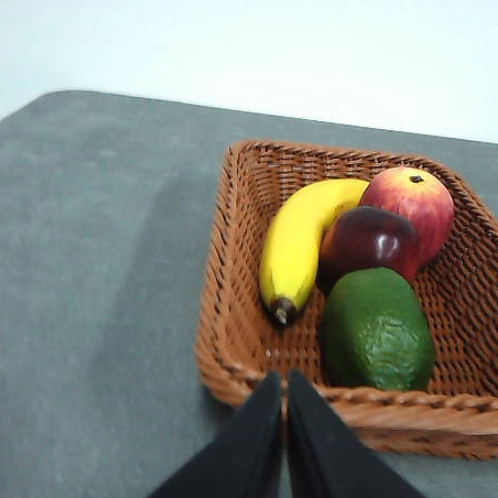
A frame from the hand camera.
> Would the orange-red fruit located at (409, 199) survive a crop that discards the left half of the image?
yes
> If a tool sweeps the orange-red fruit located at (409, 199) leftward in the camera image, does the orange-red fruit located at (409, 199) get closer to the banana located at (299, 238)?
yes
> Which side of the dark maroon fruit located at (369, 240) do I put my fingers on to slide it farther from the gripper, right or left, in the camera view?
left
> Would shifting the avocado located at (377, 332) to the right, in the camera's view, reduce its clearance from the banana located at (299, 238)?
no
